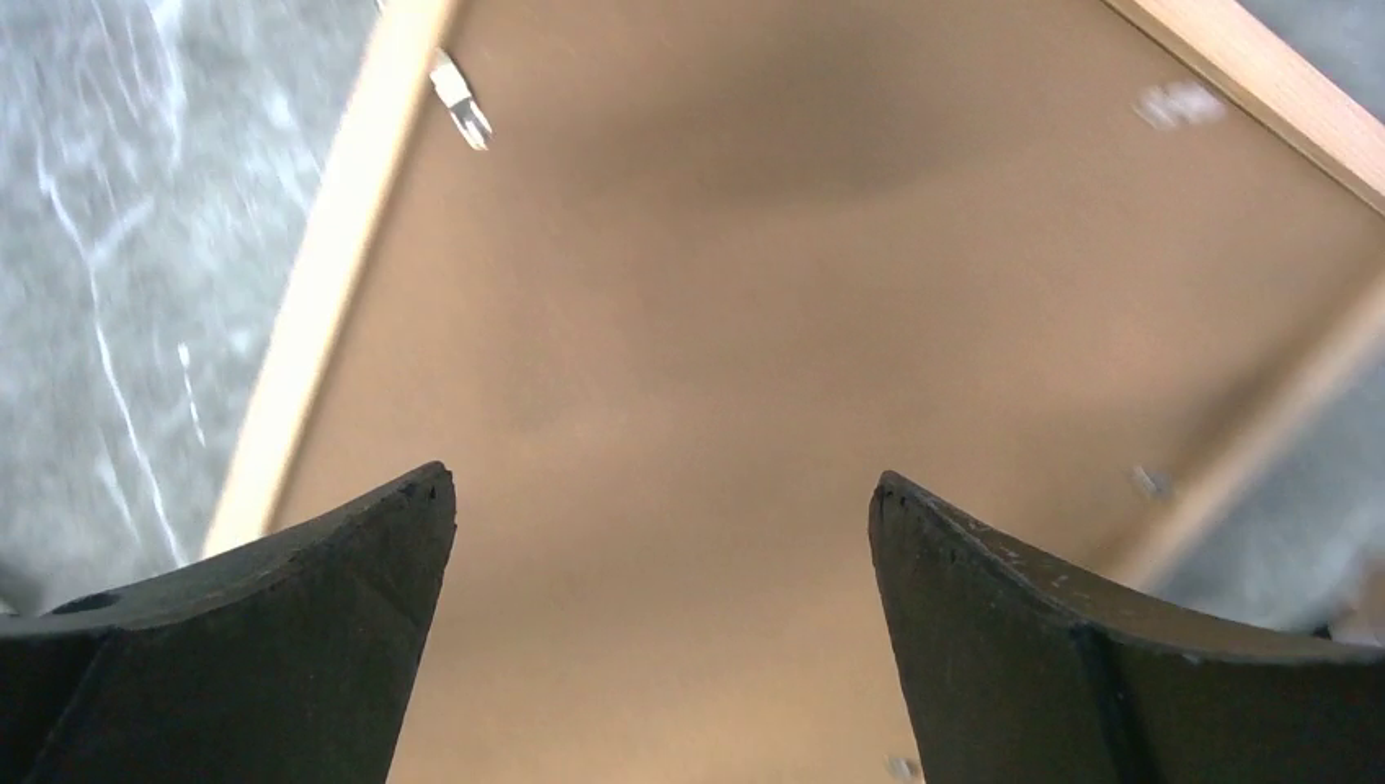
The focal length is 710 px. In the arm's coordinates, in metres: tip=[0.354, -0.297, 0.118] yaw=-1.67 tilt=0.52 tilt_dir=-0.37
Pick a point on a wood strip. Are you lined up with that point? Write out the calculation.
Wood strip: at (387, 97)
Spot straight below the gripper: (630, 339)
Error right in the image: about -0.068 m
Error up in the image: about 0.076 m
Image right, in the arm's axes = (cos(yaw), sin(yaw)) = (cos(-1.67), sin(-1.67)) = (-0.099, -0.995)
Image up, in the arm's axes = (-sin(yaw), cos(yaw)) = (0.995, -0.099)
Move = error right * image right + error up * image up = -0.068 * (-0.099, -0.995) + 0.076 * (0.995, -0.099) = (0.082, 0.060) m
Target = tip + move = (0.354, -0.297) + (0.082, 0.060) = (0.436, -0.237) m
Length of the move = sqrt(0.082^2 + 0.060^2) = 0.102 m
Lined up (within 0.02 m)? 0.102 >= 0.02, so no
